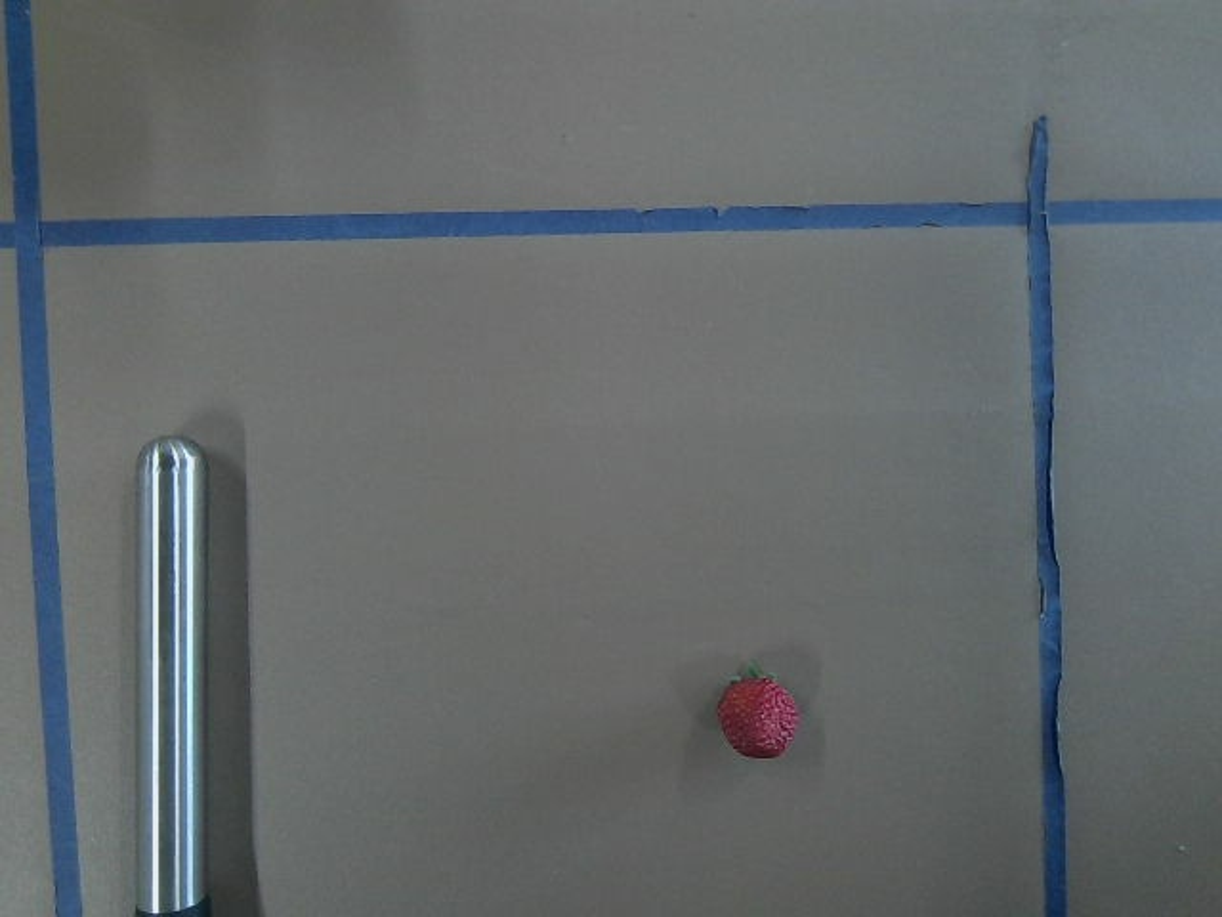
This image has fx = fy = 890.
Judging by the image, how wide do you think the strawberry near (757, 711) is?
Probably around 3.0 cm.
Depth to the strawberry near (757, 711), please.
Close to 33.4 cm.
